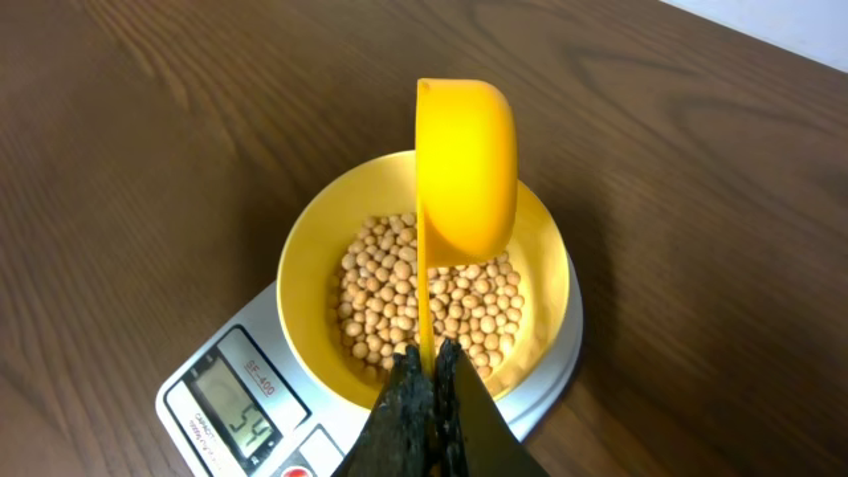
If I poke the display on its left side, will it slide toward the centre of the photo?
yes
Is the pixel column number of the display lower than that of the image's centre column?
yes
